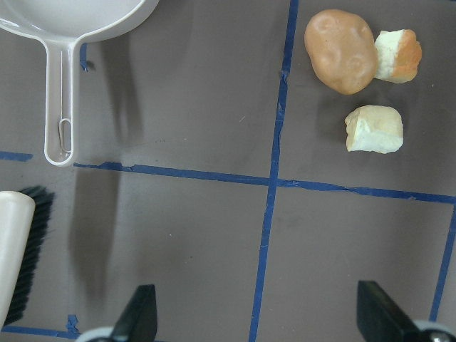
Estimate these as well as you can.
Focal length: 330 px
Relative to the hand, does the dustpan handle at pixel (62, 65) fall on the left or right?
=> left
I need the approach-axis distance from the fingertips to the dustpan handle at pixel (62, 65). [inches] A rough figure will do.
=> 8
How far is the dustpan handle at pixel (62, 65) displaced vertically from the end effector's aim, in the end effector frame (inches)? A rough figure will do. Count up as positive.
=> 6
